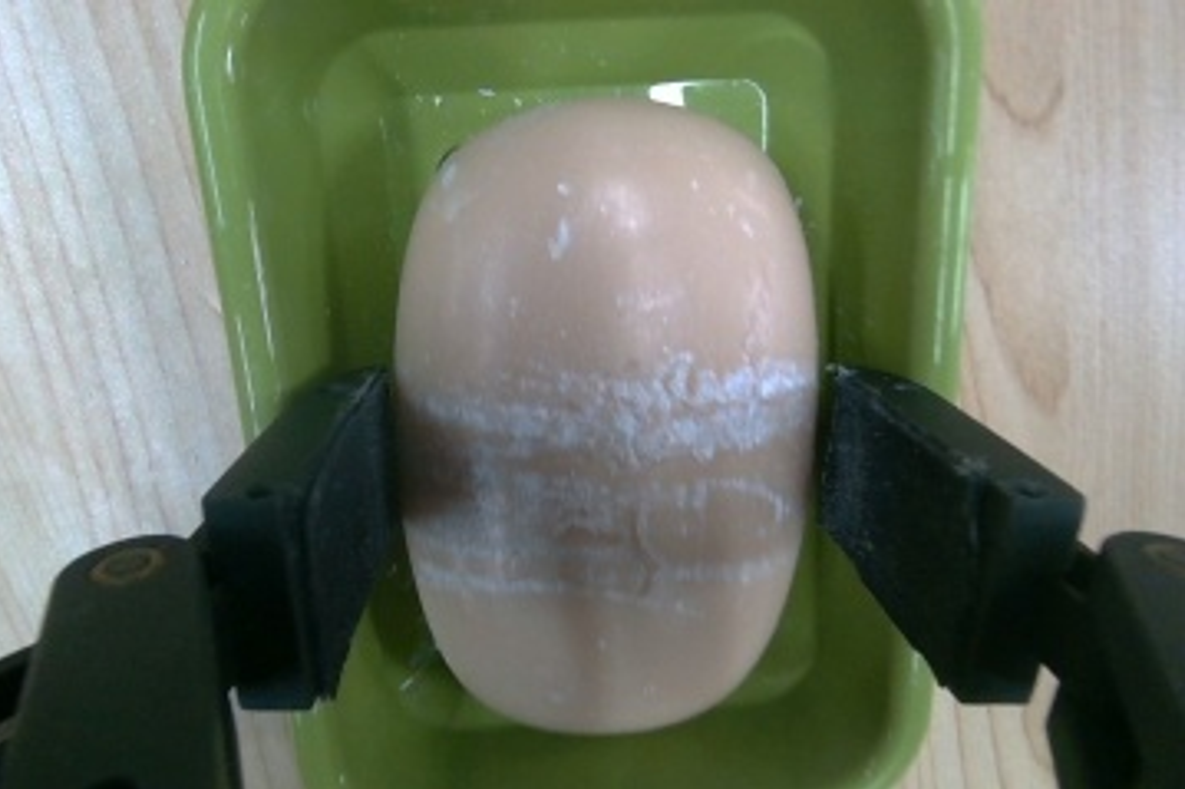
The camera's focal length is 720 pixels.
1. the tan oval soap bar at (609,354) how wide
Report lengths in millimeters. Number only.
45
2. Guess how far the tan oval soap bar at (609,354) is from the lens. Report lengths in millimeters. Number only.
70
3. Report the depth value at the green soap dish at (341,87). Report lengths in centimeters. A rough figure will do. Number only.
10
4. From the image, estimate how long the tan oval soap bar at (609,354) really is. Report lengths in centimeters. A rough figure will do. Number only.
7
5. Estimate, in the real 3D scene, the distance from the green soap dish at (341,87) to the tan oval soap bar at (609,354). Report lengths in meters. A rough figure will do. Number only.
0.06
